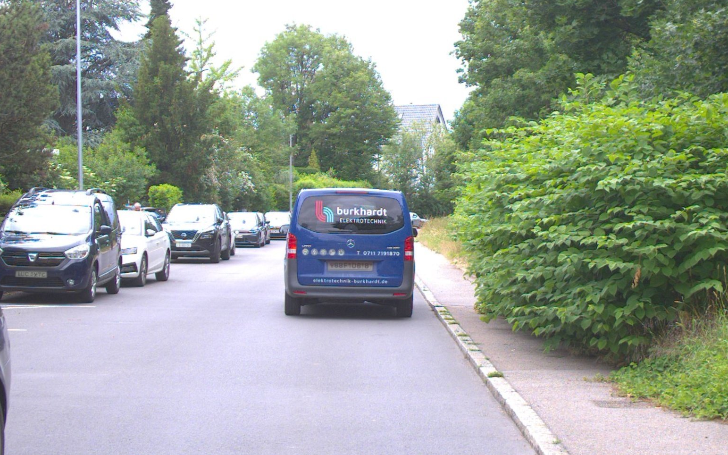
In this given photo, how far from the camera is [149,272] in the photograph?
31.0m

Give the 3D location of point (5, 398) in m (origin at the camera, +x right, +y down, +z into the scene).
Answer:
(-1.81, 0.86, 8.20)

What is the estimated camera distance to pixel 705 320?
1405 cm

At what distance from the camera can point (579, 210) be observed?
49.4 feet

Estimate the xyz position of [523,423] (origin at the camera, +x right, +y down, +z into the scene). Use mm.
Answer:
(1167, 1424, 11815)

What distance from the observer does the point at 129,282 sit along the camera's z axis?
2843cm

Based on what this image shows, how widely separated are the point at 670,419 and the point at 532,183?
6020 mm

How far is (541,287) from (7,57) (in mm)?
15580

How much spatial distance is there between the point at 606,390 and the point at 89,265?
13314mm

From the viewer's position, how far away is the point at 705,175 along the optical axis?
45.9 feet

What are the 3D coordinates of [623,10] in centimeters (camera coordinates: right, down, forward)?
(440, -365, 2741)

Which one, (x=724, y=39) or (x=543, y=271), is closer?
(x=543, y=271)

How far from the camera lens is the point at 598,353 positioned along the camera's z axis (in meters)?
16.1

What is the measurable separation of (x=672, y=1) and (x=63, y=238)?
10.0 metres

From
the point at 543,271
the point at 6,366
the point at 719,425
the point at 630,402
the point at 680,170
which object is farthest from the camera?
the point at 543,271

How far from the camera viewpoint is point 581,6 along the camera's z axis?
2769cm

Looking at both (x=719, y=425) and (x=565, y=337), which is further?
(x=565, y=337)

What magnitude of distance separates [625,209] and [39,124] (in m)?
23.6

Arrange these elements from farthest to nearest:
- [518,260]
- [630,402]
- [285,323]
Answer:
[285,323] > [518,260] > [630,402]

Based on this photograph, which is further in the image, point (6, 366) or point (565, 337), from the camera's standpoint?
point (565, 337)

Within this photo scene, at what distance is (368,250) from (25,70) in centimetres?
1179

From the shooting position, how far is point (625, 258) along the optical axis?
46.5ft

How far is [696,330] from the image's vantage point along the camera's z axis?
13365 millimetres
